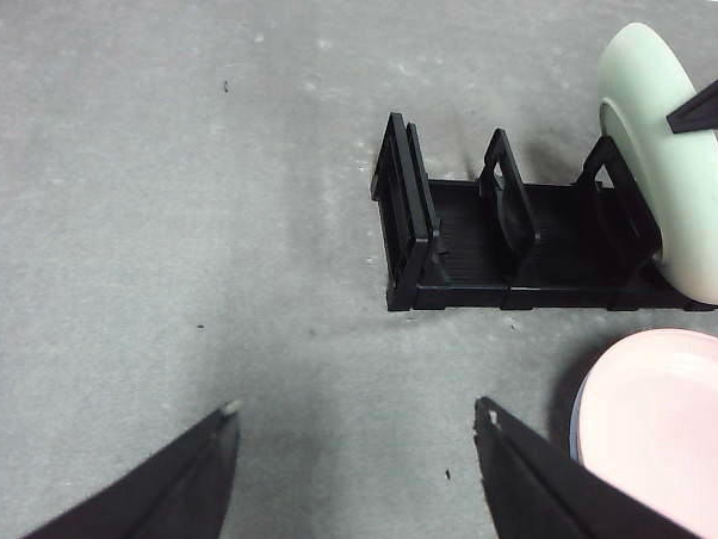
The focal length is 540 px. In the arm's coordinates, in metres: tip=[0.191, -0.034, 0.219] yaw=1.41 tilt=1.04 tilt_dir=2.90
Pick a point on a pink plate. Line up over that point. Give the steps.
Pink plate: pixel (672, 417)
Spot straight below the gripper: below the picture
Offset right in the picture ≈ 0.236 m
Offset up in the picture ≈ 0.103 m
Picture right, in the arm's axes = (cos(yaw), sin(yaw)) = (cos(1.41), sin(1.41)) = (0.160, 0.987)
Picture up, in the arm's axes = (-sin(yaw), cos(yaw)) = (-0.987, 0.160)
Move = offset right * picture right + offset up * picture up = 0.236 * (0.160, 0.987) + 0.103 * (-0.987, 0.160) = (-0.064, 0.249) m
Target = tip + move = (0.191, -0.034) + (-0.064, 0.249) = (0.127, 0.215) m
Length of the move = sqrt((-0.064)^2 + 0.249^2) = 0.257 m
Lined up to begin with (within 0.02 m)? 0.257 >= 0.02, so no
